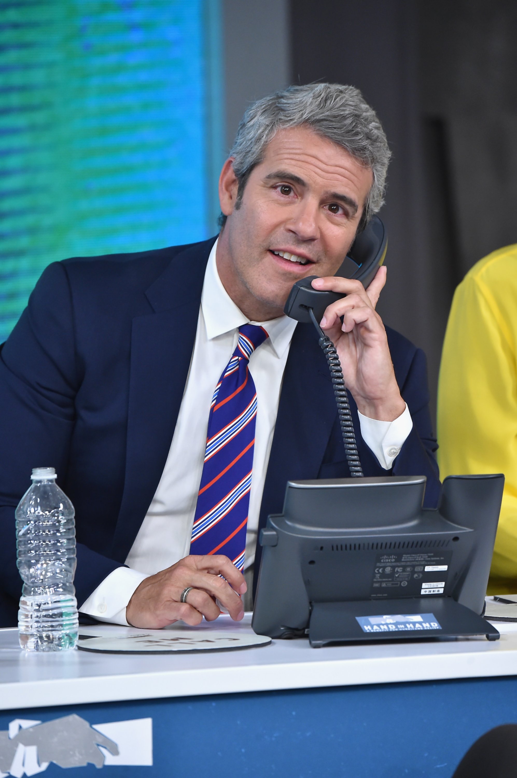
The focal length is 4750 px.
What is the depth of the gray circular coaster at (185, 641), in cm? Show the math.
Edges: (77, 641), (270, 641)
Physical span: about 20.8 cm
Apparent span = 270 - 77 = 193 px
Distance from the camera = focal length * physical span / apparent span = 4750 * 20.8 / 193 = 511.9 cm
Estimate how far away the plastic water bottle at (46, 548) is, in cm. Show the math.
Edges: (44, 467), (48, 650)
Physical span: about 20.3 cm
Apparent span = sqrt((48 - 44)^2 + (650 - 467)^2) = 183 px
Distance from the camera = focal length * physical span / apparent span = 4750 * 20.3 / 183 = 526.9 cm
